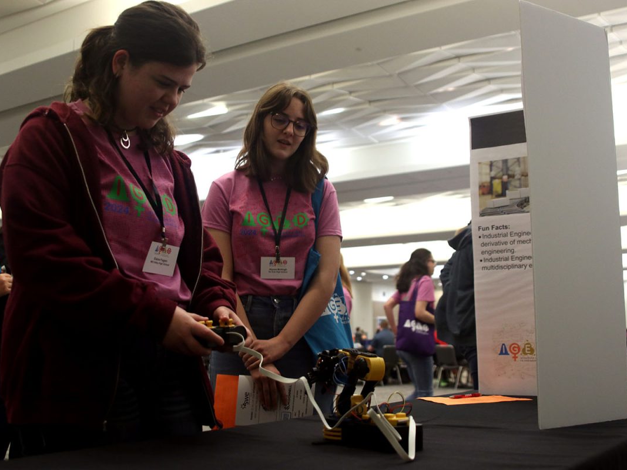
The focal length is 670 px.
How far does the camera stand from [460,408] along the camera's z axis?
1.46 meters

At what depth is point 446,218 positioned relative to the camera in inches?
491

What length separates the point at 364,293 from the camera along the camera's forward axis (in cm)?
2556

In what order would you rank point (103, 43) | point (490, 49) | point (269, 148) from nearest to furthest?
point (103, 43)
point (269, 148)
point (490, 49)

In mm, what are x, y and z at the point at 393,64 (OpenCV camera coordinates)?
(746, -1594, 6270)

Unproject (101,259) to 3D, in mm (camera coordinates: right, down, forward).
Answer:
(-333, 38, 1054)

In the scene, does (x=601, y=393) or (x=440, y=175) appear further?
(x=440, y=175)

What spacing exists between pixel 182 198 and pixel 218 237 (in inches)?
15.9

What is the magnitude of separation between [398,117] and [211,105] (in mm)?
2253

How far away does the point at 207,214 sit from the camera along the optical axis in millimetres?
1731

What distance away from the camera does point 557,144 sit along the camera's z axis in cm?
128

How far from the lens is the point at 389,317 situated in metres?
7.14

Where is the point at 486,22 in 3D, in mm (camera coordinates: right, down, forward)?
(1217, -1491, 4718)

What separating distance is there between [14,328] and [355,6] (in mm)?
4070

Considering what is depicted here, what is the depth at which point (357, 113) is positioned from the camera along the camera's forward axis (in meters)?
7.78

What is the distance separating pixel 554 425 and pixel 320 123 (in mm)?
7133

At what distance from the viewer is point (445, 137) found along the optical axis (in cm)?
856

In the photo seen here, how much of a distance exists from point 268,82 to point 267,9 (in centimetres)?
139

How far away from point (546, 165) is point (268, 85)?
5.36 meters

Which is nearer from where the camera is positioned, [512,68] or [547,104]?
[547,104]

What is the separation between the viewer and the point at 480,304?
198cm

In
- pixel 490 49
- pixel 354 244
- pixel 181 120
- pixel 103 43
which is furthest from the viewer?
pixel 354 244

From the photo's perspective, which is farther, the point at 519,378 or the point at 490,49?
the point at 490,49
